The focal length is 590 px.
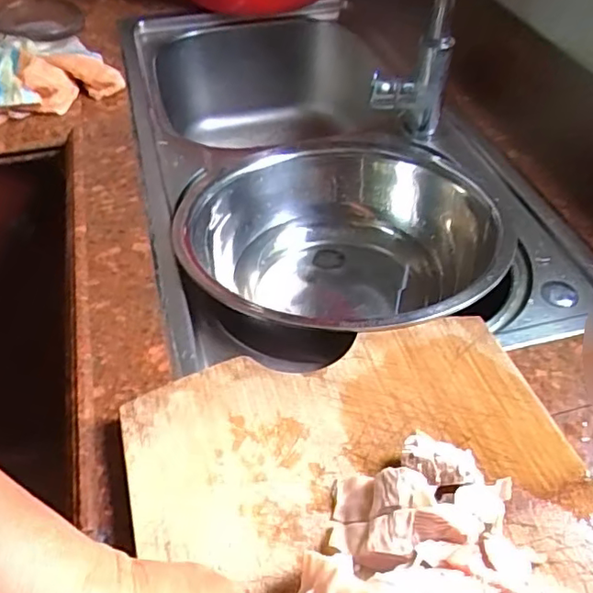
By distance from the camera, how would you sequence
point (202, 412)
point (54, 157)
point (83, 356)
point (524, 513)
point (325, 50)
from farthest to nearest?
point (325, 50), point (54, 157), point (83, 356), point (202, 412), point (524, 513)

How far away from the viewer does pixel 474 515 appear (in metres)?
0.349

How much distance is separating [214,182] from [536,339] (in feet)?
1.251

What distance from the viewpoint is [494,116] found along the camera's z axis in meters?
0.801

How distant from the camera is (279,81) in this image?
105.4 centimetres

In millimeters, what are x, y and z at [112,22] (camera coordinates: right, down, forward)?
(-305, -454, 972)

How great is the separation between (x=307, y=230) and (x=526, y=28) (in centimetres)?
35.8

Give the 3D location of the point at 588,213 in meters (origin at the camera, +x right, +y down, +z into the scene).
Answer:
(0.296, -0.084, 0.594)

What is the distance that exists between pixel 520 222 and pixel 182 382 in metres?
0.380

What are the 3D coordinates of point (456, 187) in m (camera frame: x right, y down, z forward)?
(0.179, -0.121, 0.656)

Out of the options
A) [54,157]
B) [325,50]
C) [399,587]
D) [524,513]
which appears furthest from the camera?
[325,50]

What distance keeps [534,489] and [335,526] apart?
13.3 centimetres

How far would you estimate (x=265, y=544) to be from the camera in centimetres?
36.5

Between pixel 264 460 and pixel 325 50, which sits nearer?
pixel 264 460

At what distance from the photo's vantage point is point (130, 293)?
1.782 ft

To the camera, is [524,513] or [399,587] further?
[524,513]

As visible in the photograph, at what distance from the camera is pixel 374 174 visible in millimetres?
712

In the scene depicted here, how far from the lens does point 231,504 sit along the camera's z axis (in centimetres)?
38.4

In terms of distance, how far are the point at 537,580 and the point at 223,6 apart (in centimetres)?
93.6

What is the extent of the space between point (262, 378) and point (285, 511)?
4.15 inches

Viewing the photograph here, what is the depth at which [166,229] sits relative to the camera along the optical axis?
59.8 cm

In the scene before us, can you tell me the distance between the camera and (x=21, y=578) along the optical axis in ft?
0.715
